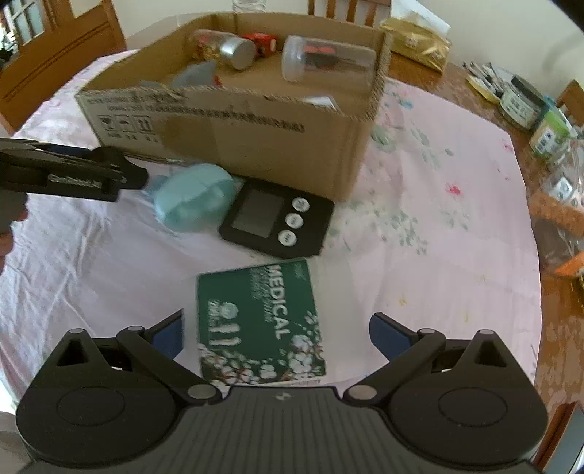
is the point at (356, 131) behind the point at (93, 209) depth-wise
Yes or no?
No.
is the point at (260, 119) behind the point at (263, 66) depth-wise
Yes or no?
No.
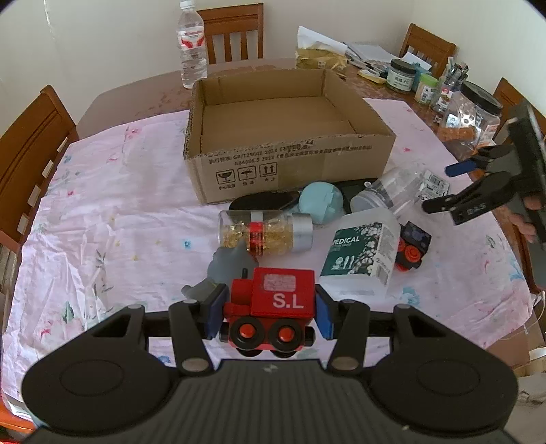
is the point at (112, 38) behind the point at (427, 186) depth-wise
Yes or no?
Yes.
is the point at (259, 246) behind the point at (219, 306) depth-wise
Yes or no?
Yes.
